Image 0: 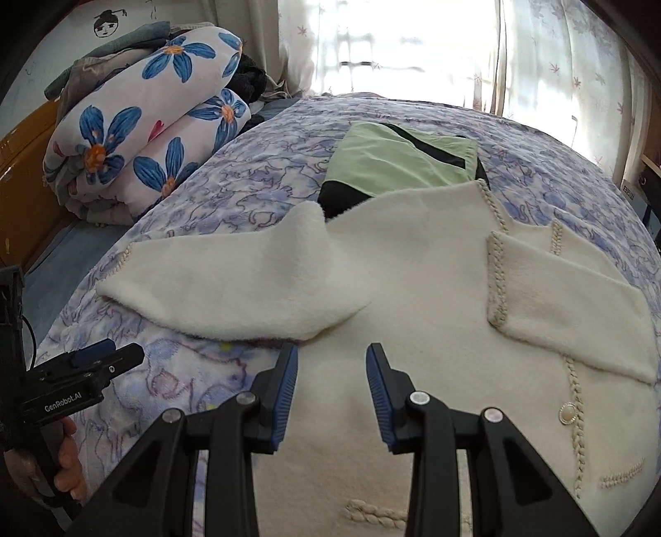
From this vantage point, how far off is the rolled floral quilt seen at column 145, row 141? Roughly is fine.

375 millimetres

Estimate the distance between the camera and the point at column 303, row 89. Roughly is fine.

1008 millimetres

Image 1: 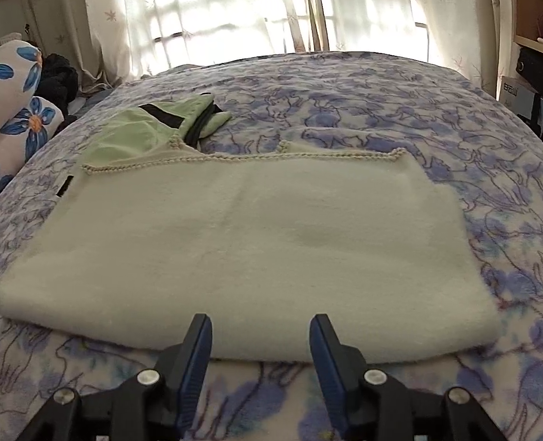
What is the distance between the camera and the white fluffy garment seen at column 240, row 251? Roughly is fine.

262 millimetres

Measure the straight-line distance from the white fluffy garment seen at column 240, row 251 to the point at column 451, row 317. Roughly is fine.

195 millimetres

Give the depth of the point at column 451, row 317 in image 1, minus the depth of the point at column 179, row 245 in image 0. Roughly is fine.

-143 millimetres

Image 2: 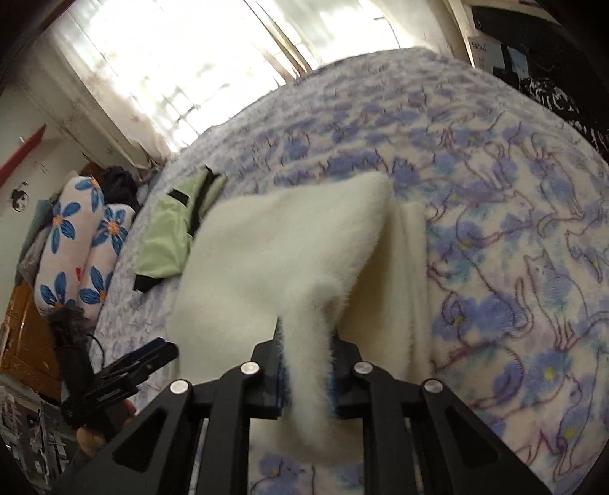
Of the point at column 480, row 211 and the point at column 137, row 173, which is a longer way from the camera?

The point at column 137, row 173

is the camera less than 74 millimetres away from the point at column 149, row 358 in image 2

Nope

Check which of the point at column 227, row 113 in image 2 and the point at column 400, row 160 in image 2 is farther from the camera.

The point at column 227, row 113 in image 2

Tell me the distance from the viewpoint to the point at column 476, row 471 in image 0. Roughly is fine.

53 millimetres

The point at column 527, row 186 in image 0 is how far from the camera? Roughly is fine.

405 millimetres

